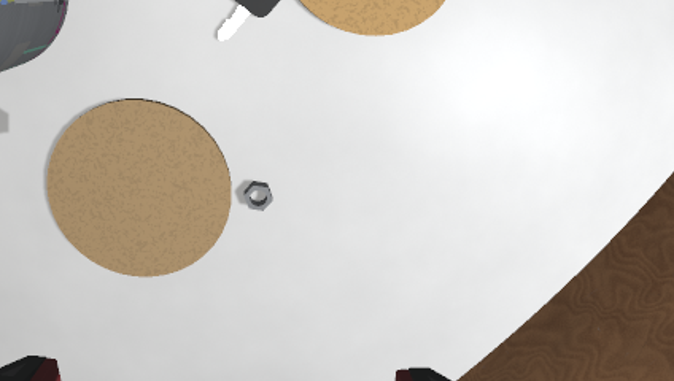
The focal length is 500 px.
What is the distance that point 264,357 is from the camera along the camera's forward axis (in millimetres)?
295

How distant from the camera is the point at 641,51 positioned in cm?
26.0

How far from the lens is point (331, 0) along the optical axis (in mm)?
222

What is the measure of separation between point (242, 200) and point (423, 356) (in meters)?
0.160

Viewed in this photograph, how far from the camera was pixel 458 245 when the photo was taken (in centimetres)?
28.7

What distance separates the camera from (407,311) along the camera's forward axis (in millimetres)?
299

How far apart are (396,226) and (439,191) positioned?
0.030 meters

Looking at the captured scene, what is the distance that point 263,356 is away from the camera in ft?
0.966

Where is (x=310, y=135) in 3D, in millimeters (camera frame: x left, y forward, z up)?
(13, 248, 27)

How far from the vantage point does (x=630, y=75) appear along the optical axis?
26.5 cm

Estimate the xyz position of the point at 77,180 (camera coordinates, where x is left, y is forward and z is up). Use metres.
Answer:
(0.131, 0.231, 0.007)

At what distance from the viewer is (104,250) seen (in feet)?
0.811

